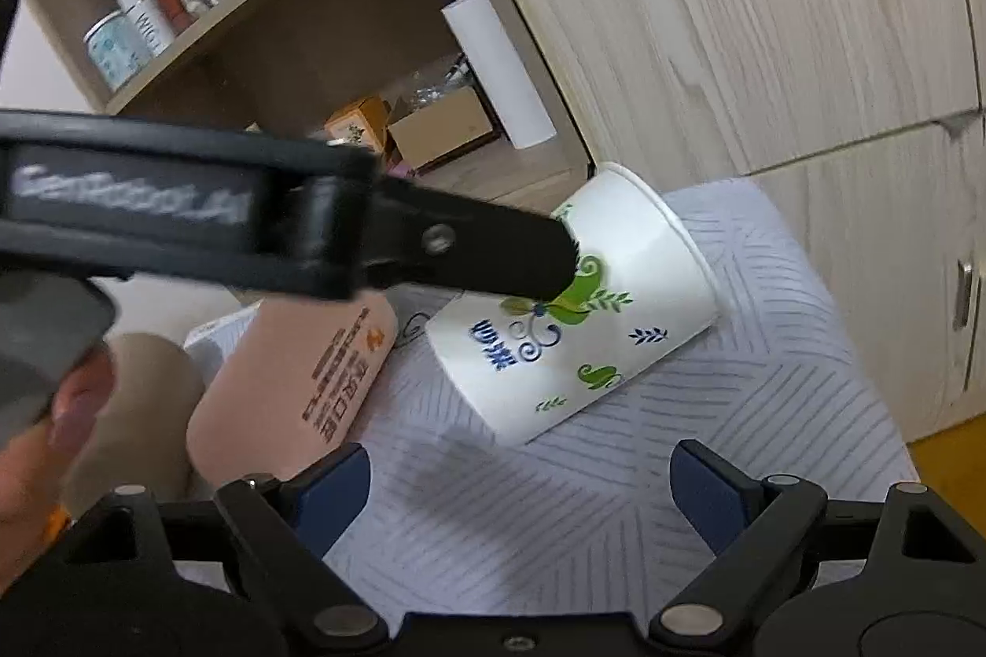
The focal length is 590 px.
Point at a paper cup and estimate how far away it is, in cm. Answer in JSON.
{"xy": [526, 362], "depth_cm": 17.0}
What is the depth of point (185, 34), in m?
0.501
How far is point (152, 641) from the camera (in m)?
0.046
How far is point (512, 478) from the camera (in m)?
0.189
